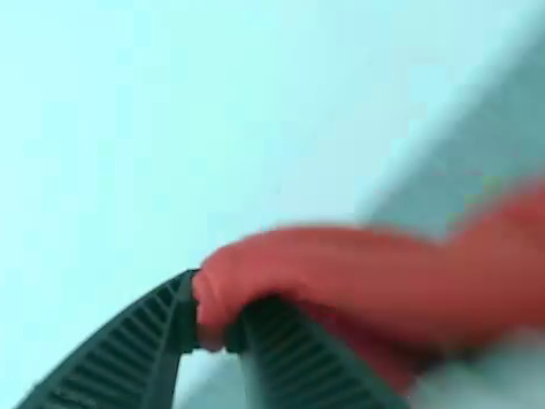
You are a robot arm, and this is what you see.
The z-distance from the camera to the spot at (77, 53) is 38.4 cm.
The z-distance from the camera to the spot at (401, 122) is 49.0 cm.
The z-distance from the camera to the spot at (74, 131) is 40.3 cm.
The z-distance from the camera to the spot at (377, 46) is 45.2 cm.
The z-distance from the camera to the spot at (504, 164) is 42.2 cm.
